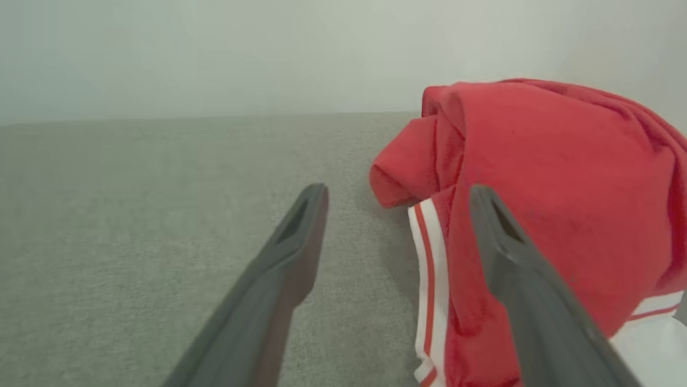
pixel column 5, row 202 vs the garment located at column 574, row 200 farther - pixel column 5, row 202
